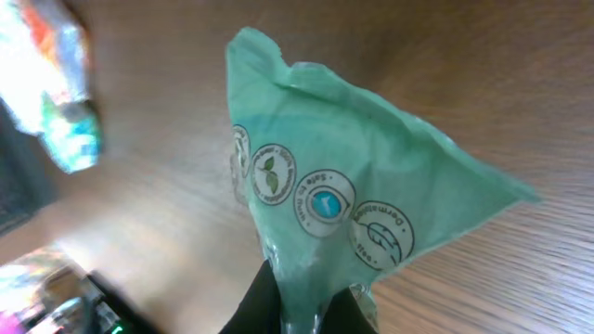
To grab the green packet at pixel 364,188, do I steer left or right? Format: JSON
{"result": "right"}
